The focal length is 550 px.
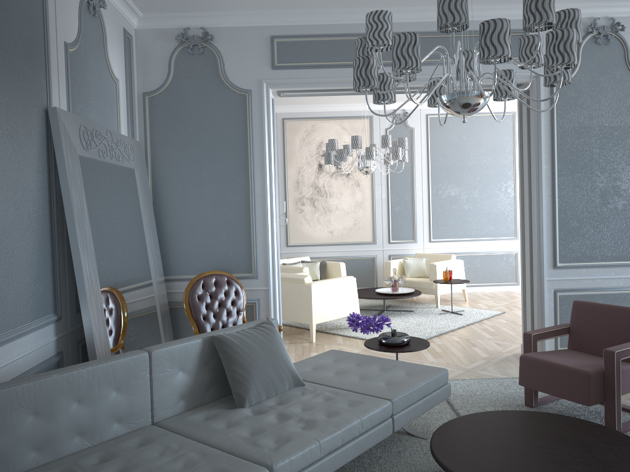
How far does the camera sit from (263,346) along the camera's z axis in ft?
8.61

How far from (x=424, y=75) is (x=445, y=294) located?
4294 millimetres

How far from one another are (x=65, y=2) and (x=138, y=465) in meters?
2.37

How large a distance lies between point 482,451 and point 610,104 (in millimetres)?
3131

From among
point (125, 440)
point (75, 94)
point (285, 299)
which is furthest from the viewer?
point (285, 299)

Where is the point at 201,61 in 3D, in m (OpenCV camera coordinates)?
(-0.86, -1.25, 4.13)

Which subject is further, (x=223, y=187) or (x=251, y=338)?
(x=223, y=187)

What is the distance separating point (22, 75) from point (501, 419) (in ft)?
8.85

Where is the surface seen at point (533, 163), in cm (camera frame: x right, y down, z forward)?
(169, -49, 422)

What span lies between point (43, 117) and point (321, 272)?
4.97 meters

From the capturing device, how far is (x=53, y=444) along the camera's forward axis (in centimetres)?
199

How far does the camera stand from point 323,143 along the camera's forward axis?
25.6ft

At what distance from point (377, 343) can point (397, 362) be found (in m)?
0.37

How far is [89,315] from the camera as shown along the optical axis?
2670 mm

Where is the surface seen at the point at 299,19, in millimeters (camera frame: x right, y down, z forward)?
(-119, -1568, 4125)

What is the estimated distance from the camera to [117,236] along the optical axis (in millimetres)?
3278

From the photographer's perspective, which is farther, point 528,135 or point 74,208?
point 528,135

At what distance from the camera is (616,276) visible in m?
4.23

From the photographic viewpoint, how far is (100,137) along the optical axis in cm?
319

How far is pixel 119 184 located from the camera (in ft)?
11.3

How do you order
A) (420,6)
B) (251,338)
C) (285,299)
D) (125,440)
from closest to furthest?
(125,440), (251,338), (420,6), (285,299)

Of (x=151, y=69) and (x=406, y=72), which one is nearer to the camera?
(x=406, y=72)

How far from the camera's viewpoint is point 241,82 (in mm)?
4142
